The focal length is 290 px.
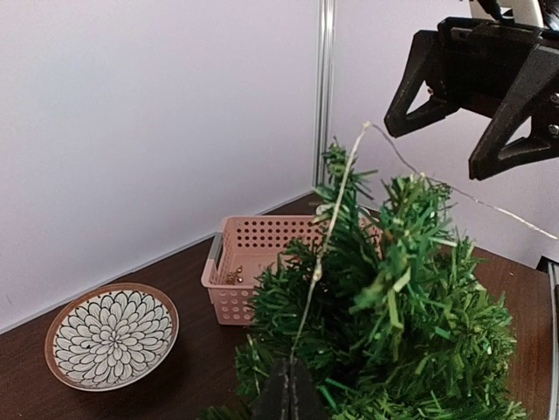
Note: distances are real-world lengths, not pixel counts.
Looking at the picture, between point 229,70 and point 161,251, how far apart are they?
16.50 inches

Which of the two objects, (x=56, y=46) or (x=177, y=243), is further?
(x=177, y=243)

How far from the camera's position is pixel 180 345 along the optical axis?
368 mm

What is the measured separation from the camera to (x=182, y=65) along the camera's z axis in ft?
1.626

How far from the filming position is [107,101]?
412 mm

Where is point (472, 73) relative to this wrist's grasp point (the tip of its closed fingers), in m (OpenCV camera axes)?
(0.124, -0.151, 0.061)

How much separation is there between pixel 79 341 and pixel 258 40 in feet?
2.305

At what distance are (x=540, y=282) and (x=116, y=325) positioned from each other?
32.50 inches

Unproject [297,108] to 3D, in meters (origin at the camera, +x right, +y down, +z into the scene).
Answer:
(0.028, -0.311, 0.784)

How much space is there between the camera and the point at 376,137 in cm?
78.3

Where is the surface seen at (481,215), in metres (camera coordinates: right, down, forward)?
(0.498, -0.010, 0.643)

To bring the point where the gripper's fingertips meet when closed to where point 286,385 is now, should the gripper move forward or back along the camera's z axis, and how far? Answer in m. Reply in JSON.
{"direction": "back", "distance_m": 0.019}

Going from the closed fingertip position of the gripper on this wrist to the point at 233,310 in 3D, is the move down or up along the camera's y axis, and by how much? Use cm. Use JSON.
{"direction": "down", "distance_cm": 7.2}

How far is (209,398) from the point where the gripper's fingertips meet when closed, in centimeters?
27.6

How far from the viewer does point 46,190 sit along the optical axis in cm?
37.3

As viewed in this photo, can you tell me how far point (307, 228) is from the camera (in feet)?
1.846

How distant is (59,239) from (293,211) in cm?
56.5

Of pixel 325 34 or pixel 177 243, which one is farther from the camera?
pixel 325 34

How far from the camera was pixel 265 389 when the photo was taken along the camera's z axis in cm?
7.1

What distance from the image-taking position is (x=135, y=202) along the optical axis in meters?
0.514

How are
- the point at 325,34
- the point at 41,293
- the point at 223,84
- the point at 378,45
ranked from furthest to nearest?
1. the point at 325,34
2. the point at 378,45
3. the point at 223,84
4. the point at 41,293

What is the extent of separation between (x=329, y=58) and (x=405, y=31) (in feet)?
0.806

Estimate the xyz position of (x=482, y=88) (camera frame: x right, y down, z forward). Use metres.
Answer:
(0.132, -0.089, 0.156)

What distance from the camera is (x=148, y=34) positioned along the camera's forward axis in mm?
420

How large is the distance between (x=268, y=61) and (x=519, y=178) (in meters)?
0.675

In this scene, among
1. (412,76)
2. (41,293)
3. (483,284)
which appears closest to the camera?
(412,76)

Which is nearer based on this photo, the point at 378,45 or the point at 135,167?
the point at 135,167
